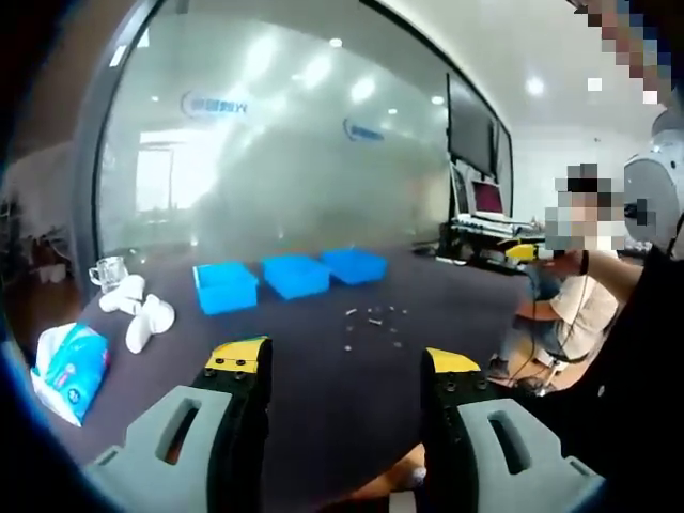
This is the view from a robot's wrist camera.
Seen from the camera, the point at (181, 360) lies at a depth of 21 centimetres.
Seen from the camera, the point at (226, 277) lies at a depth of 47 centimetres.
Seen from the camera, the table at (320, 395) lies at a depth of 20 centimetres.
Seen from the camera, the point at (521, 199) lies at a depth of 307 centimetres.
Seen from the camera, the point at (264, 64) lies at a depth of 58 centimetres.
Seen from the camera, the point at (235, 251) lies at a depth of 68 centimetres.
